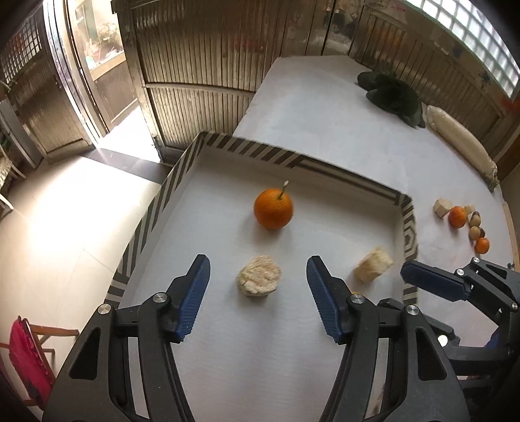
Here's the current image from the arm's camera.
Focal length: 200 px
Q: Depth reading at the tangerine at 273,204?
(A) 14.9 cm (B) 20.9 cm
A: (A) 14.9 cm
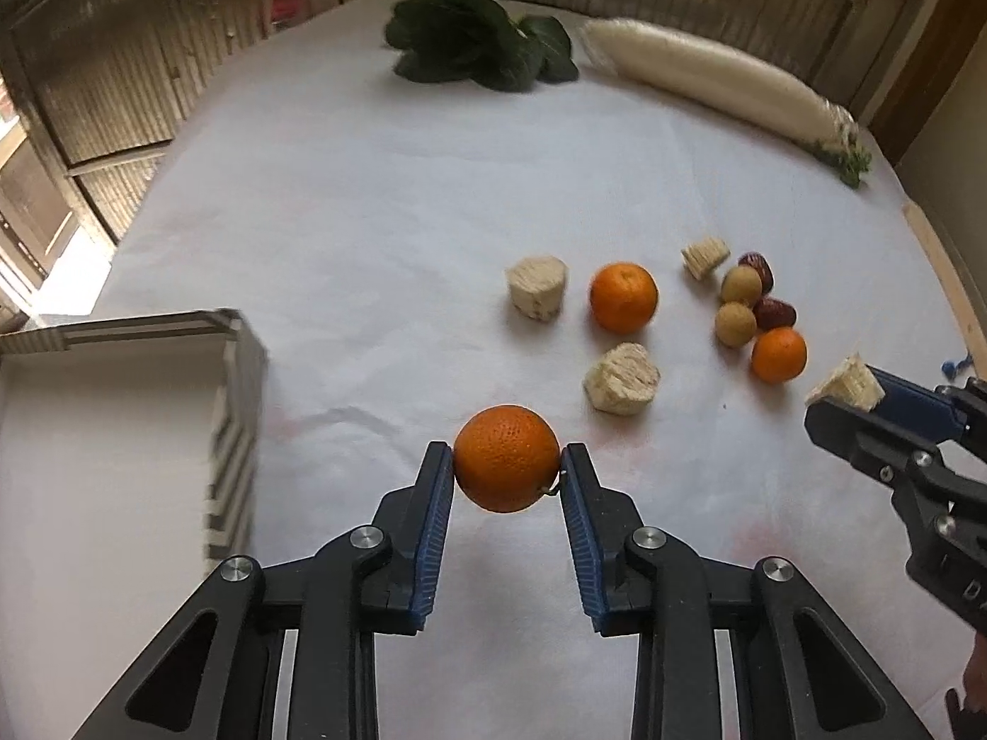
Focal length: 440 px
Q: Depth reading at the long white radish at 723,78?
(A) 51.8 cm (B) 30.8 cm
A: (B) 30.8 cm
